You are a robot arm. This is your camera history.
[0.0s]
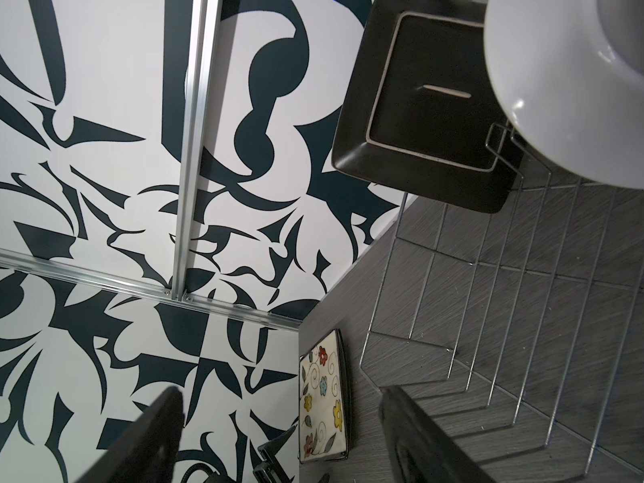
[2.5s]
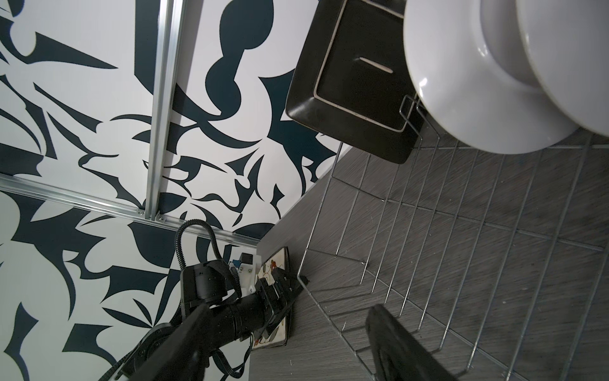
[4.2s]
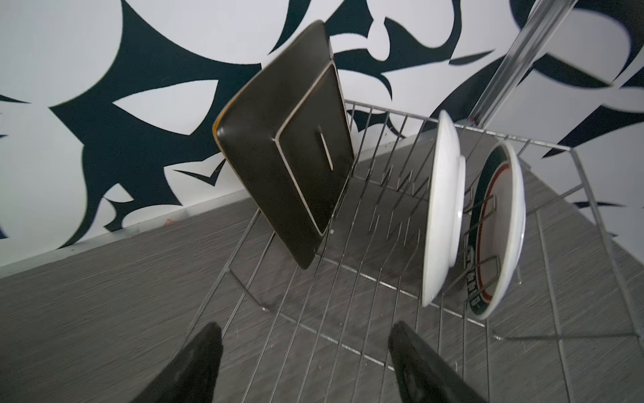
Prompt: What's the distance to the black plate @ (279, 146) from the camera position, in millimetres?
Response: ~185 millimeters.

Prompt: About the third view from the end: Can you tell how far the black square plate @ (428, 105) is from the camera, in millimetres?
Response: ~317 millimeters.

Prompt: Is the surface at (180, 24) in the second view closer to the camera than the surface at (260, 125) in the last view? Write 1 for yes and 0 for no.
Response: 0

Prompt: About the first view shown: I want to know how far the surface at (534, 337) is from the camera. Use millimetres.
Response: ~298 millimeters.

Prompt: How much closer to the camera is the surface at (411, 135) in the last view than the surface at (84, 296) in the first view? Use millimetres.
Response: 178 millimeters.

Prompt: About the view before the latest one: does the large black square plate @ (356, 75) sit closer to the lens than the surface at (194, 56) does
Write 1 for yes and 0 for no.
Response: 1

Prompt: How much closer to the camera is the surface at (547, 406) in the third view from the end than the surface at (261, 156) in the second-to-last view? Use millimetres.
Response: 304 millimeters.

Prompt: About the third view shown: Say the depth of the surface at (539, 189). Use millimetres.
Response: ~392 millimeters.

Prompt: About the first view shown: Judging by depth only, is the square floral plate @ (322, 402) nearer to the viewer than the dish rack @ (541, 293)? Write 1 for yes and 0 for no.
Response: 0

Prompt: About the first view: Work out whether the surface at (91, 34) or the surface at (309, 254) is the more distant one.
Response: The surface at (309, 254).

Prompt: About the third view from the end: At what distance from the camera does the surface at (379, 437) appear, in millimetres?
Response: ~447 millimeters.

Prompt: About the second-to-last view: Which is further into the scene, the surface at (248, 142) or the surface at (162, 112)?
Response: The surface at (248, 142).

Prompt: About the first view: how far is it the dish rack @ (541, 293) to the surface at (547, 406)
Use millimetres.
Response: ~97 millimeters.

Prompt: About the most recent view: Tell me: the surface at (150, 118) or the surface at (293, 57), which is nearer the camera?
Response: The surface at (293, 57).

